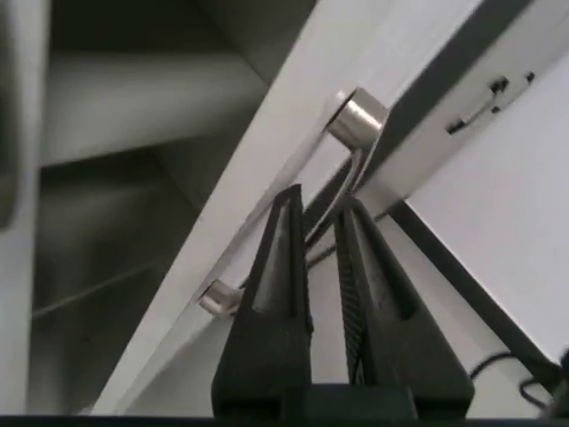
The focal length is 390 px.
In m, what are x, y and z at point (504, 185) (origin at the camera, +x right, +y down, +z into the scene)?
(0.686, -0.087, 1.203)

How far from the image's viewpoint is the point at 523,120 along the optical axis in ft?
3.850

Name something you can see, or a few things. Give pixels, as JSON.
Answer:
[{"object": "inner shelf", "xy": [146, 95]}]

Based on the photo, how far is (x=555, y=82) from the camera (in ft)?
3.618

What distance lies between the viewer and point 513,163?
1.213 m

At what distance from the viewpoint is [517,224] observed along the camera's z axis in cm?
119.2

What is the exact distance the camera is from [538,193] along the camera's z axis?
1183 millimetres

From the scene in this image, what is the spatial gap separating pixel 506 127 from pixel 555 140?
0.449ft

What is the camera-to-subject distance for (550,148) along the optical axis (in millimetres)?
1149

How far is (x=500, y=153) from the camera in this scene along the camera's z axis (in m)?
1.228

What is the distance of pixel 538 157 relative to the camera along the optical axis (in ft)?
3.840

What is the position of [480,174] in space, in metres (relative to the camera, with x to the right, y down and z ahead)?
(0.601, -0.118, 1.184)
